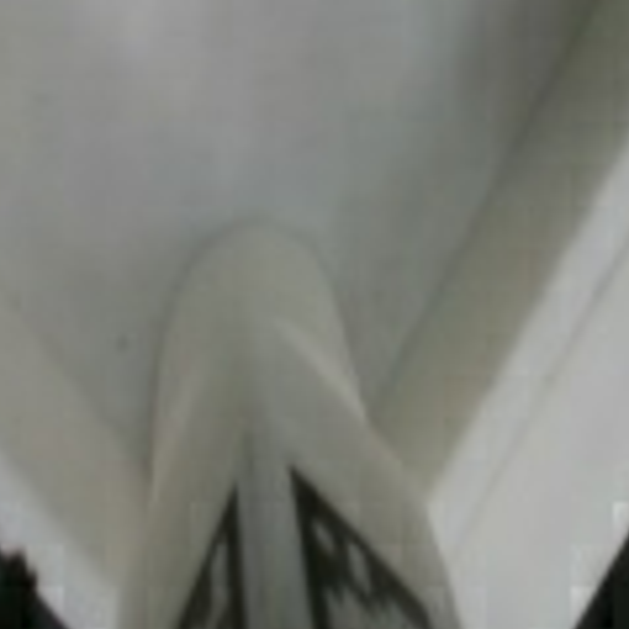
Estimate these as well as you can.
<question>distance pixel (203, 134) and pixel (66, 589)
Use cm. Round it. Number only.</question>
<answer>5</answer>
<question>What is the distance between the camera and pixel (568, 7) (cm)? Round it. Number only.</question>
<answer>14</answer>
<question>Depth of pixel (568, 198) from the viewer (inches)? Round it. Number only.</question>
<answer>5</answer>
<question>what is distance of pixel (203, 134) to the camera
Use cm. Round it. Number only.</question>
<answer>14</answer>
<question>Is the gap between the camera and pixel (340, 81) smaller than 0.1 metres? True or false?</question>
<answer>false</answer>
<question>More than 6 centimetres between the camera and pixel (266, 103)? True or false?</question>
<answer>true</answer>
